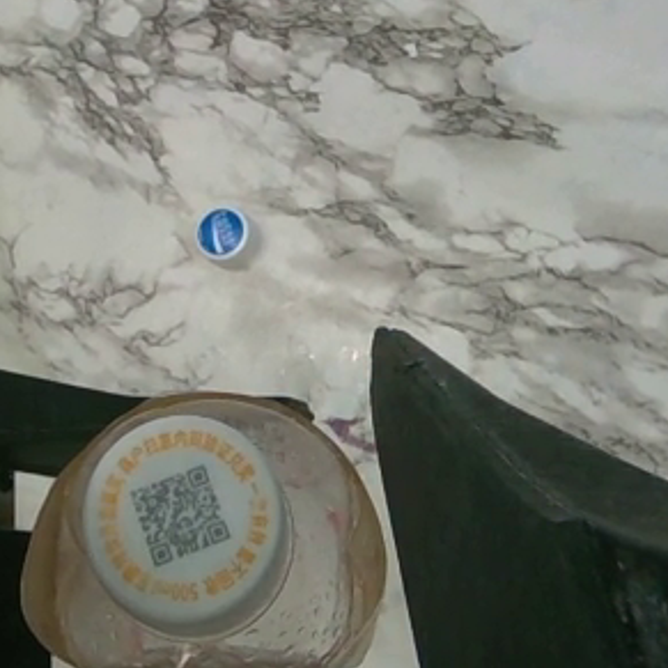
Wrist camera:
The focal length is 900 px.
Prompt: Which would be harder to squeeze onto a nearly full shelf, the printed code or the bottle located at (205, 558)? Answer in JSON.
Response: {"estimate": "the bottle"}

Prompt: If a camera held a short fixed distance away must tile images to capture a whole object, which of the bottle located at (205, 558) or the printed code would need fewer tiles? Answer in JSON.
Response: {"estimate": "the printed code"}

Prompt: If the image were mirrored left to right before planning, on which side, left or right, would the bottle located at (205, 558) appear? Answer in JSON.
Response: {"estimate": "right"}

